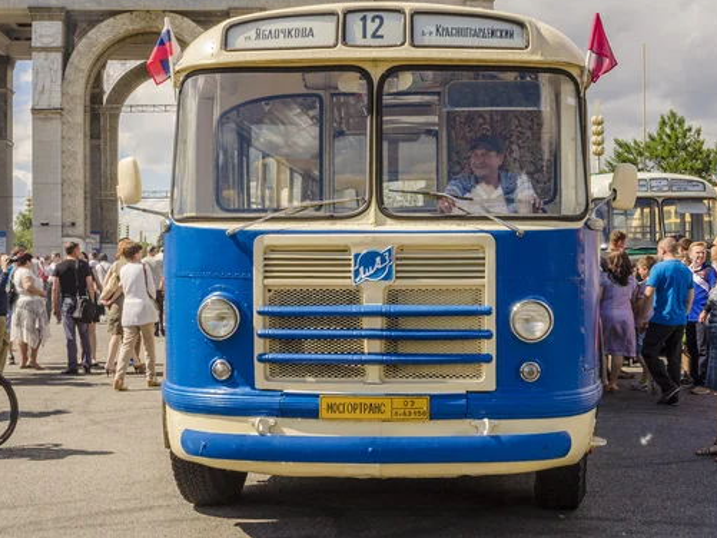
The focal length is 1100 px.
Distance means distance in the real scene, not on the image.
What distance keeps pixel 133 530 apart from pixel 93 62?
117 ft

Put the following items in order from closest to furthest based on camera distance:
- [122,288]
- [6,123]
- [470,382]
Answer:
1. [470,382]
2. [122,288]
3. [6,123]

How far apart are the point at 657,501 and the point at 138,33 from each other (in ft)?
118

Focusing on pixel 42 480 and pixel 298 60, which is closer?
pixel 298 60

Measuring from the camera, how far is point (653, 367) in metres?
11.8

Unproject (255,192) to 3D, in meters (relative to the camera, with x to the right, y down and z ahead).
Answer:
(-0.56, -0.42, 6.03)

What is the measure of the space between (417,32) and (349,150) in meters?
0.74

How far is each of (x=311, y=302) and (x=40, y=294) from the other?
1060 centimetres

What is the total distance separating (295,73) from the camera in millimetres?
6035

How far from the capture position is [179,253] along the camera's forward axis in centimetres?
606

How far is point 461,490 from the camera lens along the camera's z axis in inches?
295

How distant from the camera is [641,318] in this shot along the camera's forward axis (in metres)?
12.8

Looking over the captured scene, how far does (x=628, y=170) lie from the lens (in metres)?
6.47

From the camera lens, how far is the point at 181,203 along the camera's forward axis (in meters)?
6.15

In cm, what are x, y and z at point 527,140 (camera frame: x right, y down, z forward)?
(93, -71, 608)

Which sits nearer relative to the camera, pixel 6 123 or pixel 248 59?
pixel 248 59

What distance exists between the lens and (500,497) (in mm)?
7245

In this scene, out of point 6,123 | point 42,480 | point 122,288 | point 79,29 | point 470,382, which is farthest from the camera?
point 6,123

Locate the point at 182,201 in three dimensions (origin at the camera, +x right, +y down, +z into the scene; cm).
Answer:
(-98, -38, 615)

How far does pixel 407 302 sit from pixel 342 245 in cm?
45

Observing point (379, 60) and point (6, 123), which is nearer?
point (379, 60)

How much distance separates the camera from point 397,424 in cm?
566

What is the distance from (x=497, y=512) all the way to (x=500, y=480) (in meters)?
1.06
